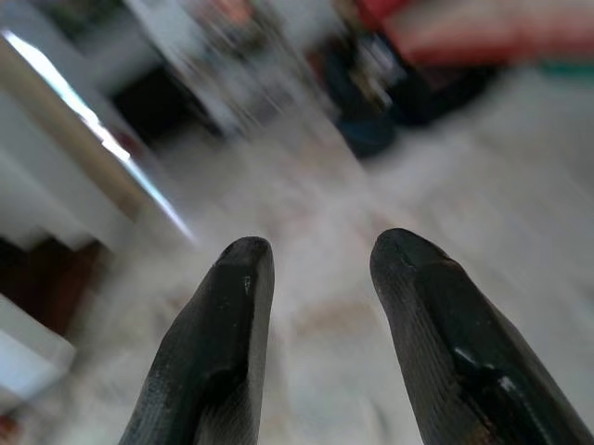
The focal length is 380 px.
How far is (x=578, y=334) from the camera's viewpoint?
83.7 centimetres

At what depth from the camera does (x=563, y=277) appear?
3.001 feet

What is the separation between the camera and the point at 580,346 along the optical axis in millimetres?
823

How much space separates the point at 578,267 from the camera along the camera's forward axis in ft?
2.997

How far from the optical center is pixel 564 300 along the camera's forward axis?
2.896 feet

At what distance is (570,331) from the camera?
845mm
